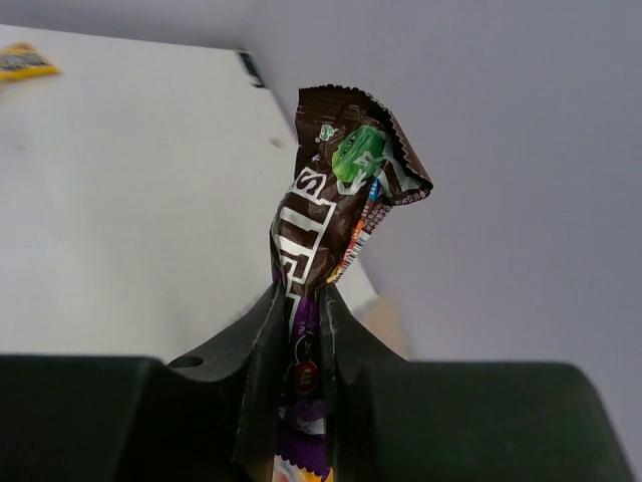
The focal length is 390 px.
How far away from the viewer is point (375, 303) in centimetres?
38.2

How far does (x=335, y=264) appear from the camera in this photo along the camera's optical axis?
5.25 inches

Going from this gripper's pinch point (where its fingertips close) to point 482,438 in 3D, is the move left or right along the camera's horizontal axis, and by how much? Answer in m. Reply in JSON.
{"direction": "right", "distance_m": 0.019}

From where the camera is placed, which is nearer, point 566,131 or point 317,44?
point 566,131

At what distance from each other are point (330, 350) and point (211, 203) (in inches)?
24.80

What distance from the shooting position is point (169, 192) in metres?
0.647

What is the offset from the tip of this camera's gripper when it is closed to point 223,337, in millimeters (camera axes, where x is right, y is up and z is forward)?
(-16, -4, -59)

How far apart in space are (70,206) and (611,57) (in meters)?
0.709

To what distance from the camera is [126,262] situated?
22.08 inches

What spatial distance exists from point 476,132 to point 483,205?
10.6cm

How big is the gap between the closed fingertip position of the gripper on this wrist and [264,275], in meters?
0.522

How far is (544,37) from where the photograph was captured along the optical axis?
0.474 meters

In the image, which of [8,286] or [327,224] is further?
[8,286]

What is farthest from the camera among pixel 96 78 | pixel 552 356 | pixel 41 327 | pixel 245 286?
pixel 96 78

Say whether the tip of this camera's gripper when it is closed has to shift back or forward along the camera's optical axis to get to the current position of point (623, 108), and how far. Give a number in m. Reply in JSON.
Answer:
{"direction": "forward", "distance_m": 0.282}

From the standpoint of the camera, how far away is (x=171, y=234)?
2.012ft

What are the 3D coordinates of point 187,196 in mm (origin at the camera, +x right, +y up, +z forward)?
(-226, 85, 659)

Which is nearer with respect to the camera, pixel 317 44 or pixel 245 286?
pixel 245 286

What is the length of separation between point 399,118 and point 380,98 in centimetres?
5.4

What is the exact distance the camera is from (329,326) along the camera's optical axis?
0.098m

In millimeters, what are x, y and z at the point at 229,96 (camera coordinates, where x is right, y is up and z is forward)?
(-193, 314, 821)

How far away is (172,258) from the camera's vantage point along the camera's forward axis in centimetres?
59.6

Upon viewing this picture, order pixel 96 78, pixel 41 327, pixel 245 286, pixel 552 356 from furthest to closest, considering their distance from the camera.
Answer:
pixel 96 78
pixel 245 286
pixel 552 356
pixel 41 327

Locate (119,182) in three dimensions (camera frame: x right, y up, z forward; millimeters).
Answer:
(-316, 101, 611)

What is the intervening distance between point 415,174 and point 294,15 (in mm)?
796

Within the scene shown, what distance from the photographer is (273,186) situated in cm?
76.5

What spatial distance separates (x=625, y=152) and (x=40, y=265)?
0.722 meters
